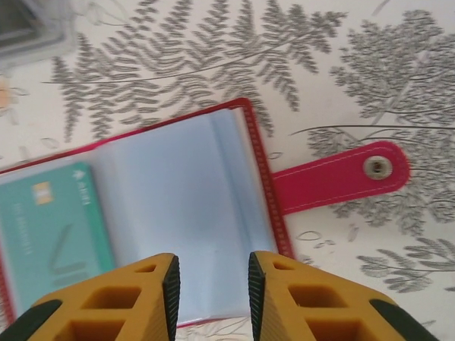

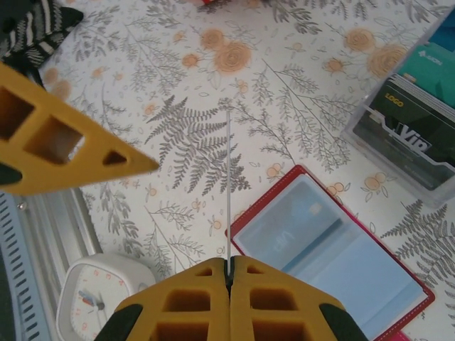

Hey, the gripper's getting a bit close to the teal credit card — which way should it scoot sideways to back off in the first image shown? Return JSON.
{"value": "right"}

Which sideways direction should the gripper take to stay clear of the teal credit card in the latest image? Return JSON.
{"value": "left"}

